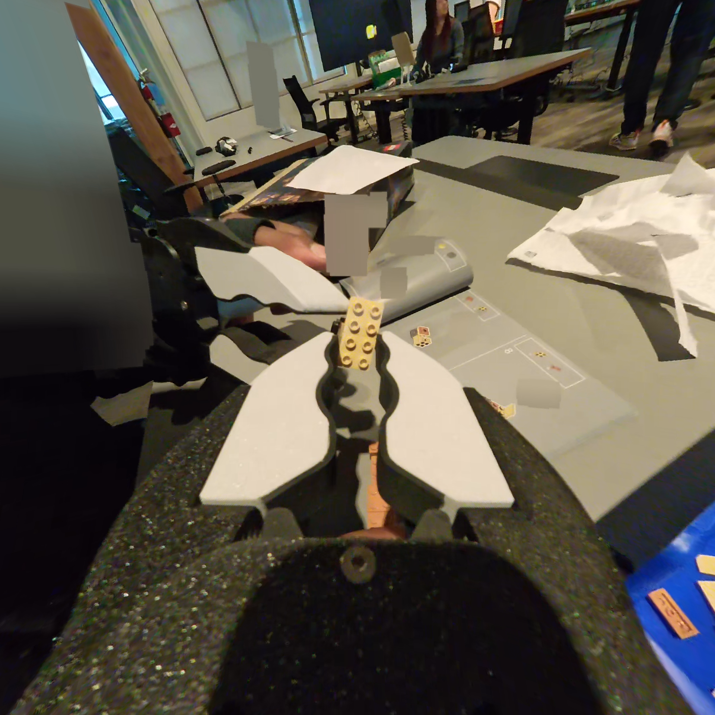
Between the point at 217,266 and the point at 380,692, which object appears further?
the point at 217,266

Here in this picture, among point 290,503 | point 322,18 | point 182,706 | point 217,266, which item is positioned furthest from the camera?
point 322,18

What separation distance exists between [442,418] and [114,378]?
13.12 inches

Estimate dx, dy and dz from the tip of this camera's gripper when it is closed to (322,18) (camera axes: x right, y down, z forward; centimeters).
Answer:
(-51.7, -501.7, 430.8)

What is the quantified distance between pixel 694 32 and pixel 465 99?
1.361m

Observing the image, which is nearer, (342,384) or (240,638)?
(240,638)

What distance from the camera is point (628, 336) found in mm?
247

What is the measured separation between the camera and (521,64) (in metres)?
2.065

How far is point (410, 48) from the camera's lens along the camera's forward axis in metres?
2.721

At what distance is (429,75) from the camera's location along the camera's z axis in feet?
9.303

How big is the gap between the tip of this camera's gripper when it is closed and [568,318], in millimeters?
235

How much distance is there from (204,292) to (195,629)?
0.180 meters

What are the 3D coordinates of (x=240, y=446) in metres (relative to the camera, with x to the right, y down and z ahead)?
(-0.029, 0.022, 0.074)

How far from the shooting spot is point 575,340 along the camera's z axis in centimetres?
25.6

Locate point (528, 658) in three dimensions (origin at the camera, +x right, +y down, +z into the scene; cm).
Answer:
(2.3, 4.1, 4.1)

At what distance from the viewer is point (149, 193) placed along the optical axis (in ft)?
5.747

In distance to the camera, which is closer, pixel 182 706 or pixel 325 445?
pixel 182 706

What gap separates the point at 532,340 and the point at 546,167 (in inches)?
17.28

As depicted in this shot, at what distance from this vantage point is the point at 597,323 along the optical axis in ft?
0.862

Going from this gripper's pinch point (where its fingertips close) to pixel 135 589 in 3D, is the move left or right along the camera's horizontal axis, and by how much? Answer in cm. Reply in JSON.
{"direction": "left", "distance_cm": 3.6}

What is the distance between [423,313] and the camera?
31.9 centimetres

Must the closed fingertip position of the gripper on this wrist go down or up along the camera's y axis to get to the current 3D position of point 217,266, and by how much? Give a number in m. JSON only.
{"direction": "up", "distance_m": 0.039}

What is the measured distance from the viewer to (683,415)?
0.642ft

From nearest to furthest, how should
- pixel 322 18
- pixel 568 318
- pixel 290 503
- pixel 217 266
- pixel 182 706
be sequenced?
pixel 182 706 < pixel 290 503 < pixel 217 266 < pixel 568 318 < pixel 322 18

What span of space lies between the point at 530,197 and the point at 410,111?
11.470 feet

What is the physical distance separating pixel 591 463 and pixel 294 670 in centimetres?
21.8

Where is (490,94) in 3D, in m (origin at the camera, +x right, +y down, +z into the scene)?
(0.895, -1.772, 2.023)
